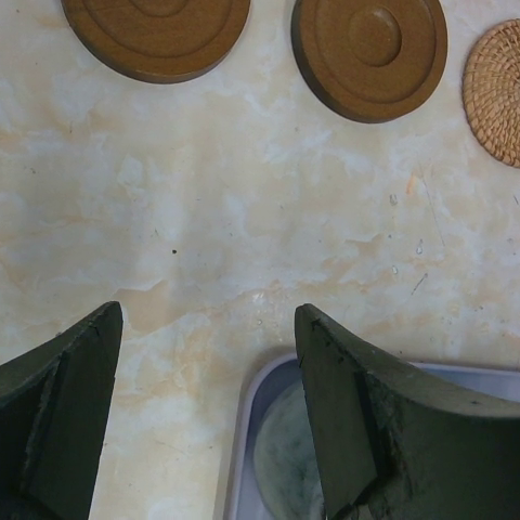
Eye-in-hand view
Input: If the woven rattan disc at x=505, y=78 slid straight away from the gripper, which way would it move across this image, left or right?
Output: right
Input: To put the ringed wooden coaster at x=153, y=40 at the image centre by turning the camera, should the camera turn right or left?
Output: left
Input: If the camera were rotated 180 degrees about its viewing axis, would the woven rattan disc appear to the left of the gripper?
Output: yes
